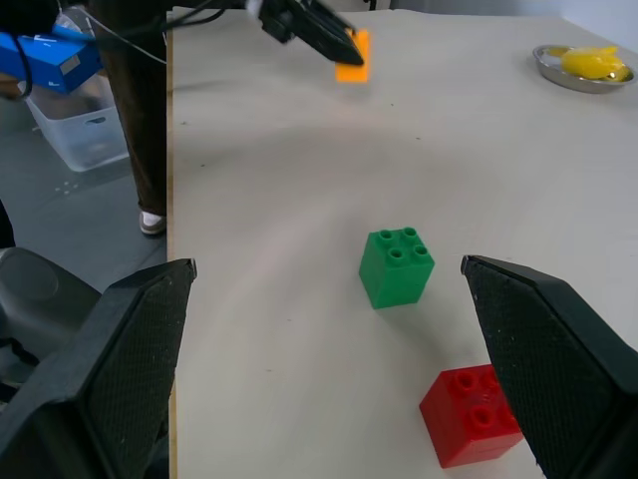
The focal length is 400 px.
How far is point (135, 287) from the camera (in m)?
0.076
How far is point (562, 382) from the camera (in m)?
0.066
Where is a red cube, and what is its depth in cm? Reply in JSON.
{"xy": [473, 426], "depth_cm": 15.9}
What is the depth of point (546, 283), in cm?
7.5
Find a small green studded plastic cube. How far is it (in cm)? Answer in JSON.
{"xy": [397, 263], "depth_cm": 22.2}
